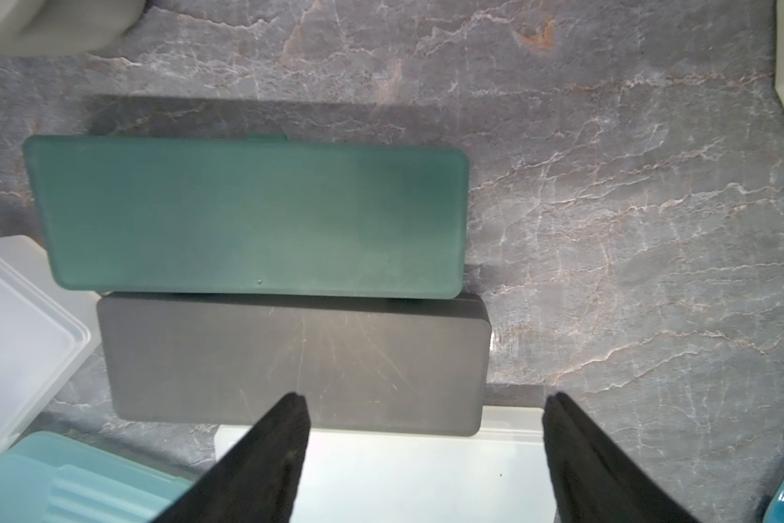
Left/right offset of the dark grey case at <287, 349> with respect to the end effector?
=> Left 6.7 cm.
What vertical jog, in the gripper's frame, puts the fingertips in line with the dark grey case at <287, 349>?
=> Down 2.8 cm.
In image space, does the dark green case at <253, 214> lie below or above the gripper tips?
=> Above.
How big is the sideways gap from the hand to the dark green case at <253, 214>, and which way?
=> Left 7.5 cm.
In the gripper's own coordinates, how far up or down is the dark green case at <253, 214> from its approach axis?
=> Up 3.3 cm.
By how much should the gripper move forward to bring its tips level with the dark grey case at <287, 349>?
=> 5.3 cm.
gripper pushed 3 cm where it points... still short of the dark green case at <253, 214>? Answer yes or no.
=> Yes.
